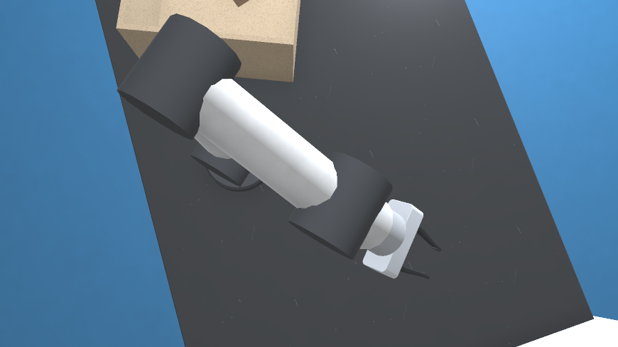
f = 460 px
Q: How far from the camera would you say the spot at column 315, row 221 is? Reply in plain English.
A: The range from the camera to the spot at column 315, row 221 is 57.8 cm.
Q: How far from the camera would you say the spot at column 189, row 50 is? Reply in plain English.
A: The range from the camera to the spot at column 189, row 50 is 51.5 cm.
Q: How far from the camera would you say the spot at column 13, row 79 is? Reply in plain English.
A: The range from the camera to the spot at column 13, row 79 is 177.9 cm.
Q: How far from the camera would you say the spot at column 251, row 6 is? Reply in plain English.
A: The range from the camera to the spot at column 251, row 6 is 98.0 cm.
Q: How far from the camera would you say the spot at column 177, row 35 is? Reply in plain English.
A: The range from the camera to the spot at column 177, row 35 is 51.8 cm.
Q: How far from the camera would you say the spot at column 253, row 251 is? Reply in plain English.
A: The range from the camera to the spot at column 253, row 251 is 89.0 cm.
